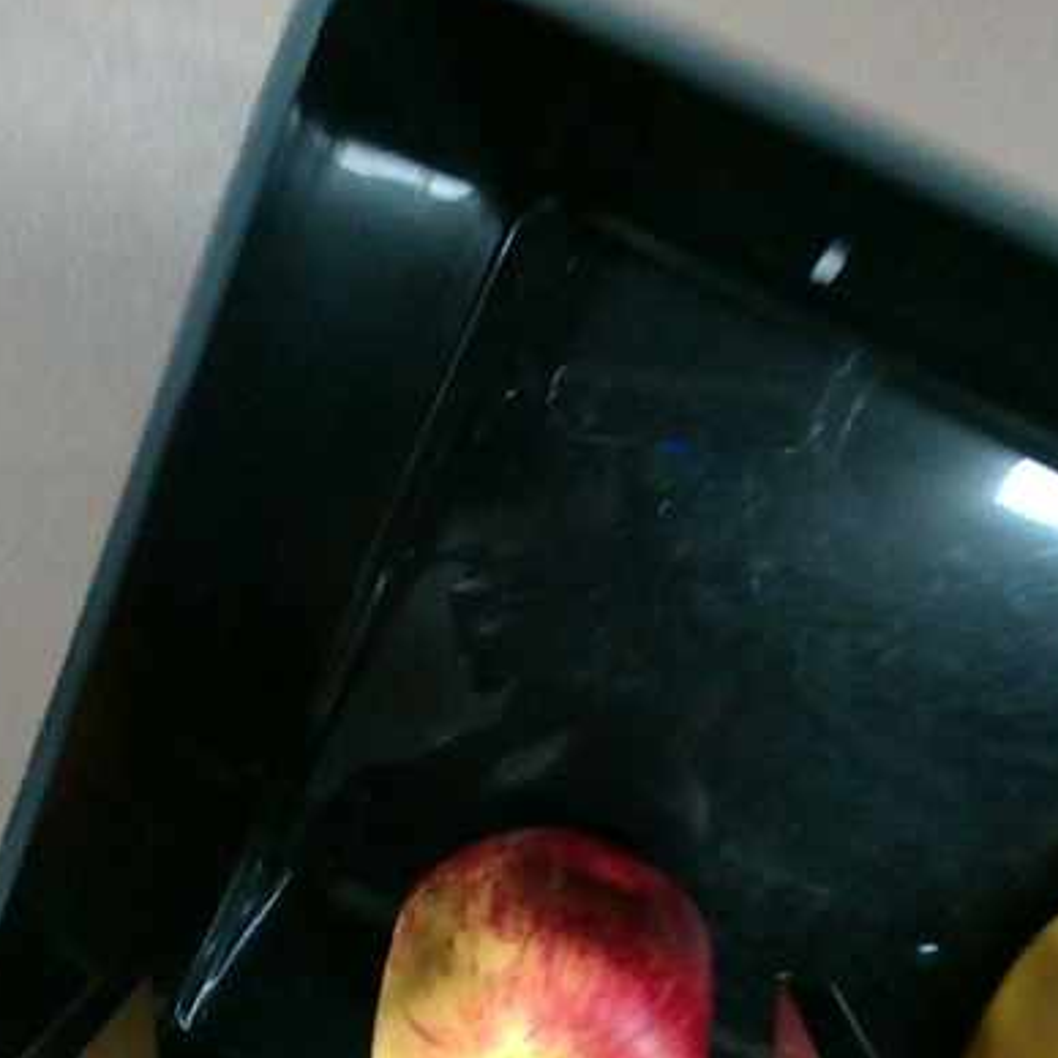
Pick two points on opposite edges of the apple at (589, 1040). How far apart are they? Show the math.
Actual size ≈ 6.0 cm
Opposite edges: (373, 1028), (708, 1048)
Size in pixels = √((708 - 373)² + (1048 - 1028)²) = 336 px
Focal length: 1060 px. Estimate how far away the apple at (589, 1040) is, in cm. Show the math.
Depth = focal length · actual size / size in pixels = 1060 · 6.0 / 336 = 18.9 cm
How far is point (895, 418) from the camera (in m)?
0.21
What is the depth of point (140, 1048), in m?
0.14
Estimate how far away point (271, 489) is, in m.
0.17
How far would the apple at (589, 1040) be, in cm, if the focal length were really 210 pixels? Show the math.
Depth = focal length · actual size / size in pixels = 210 · 6.0 / 336 = 3.8 cm
